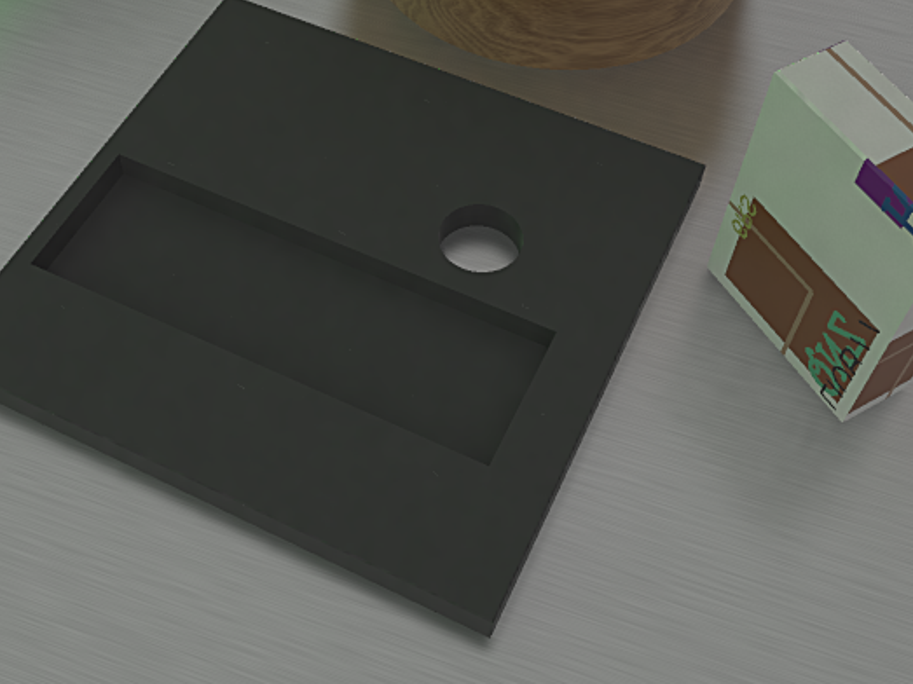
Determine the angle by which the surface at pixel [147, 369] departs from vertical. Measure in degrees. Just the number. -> 90
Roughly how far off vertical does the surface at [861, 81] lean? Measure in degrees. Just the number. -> 90
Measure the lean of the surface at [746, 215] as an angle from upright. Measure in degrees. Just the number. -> 0
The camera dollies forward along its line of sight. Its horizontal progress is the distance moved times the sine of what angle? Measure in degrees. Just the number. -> 33
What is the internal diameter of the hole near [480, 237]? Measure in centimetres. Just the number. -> 2.5
